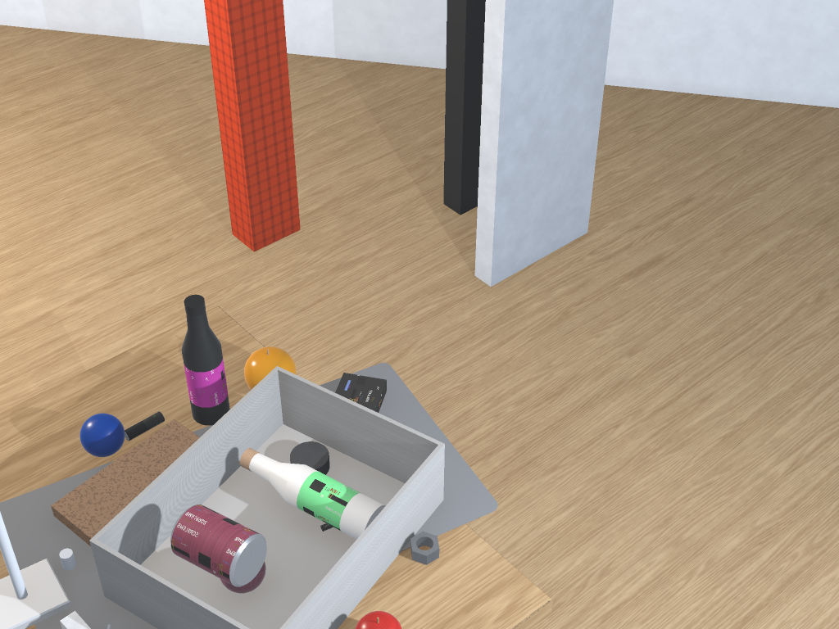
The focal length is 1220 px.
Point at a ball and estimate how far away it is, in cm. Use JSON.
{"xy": [102, 435], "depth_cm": 183.5}
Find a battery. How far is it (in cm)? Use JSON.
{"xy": [143, 426], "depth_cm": 190.8}
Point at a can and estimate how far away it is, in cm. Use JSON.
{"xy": [219, 545], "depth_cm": 158.1}
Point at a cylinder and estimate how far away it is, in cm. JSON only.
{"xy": [311, 456], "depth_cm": 184.1}
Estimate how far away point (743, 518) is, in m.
2.576
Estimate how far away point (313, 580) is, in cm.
169.8
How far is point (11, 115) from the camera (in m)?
3.801
